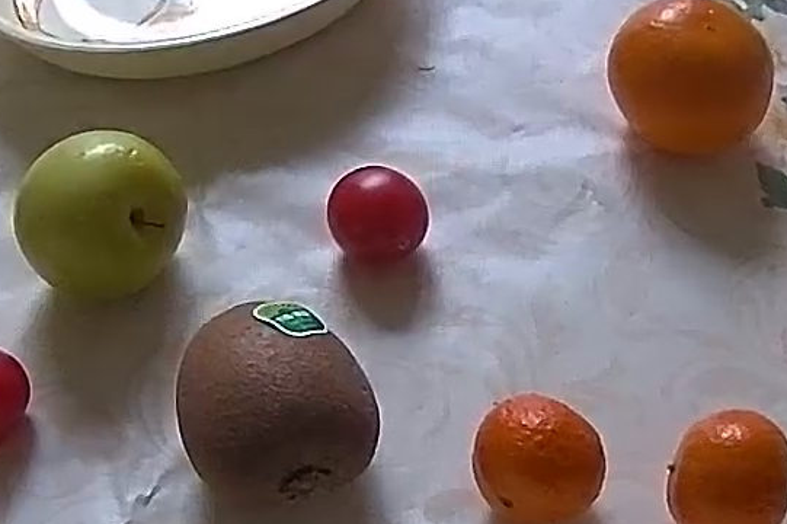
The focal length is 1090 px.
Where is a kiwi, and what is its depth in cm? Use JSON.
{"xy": [278, 401], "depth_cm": 26.8}
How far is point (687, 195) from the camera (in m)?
0.355
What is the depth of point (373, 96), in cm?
38.0
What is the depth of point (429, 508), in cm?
29.3
